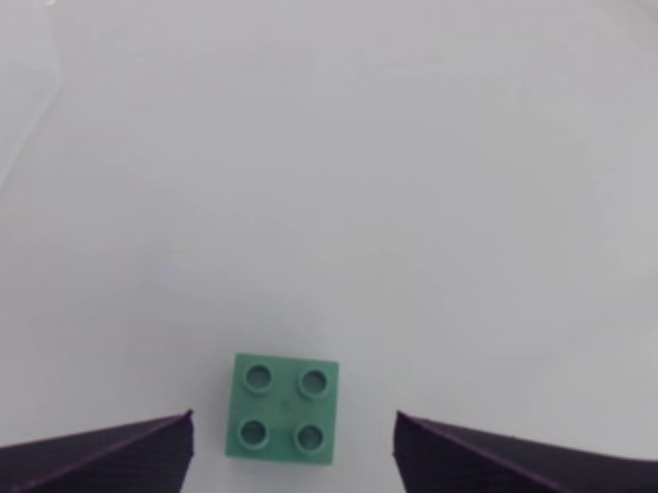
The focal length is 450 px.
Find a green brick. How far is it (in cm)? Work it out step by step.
Location: (284, 411)
Edges: (228, 405), (336, 414)
Size in the image = √((336 - 228)² + (414 - 405)²) = 108 px
True size ≈ 3.2 cm
Depth = focal length × true size / size in the image = 450 × 3.2 / 108 = 13.3 cm
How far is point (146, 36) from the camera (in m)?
0.201
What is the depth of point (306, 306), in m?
0.158
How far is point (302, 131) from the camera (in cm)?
18.3
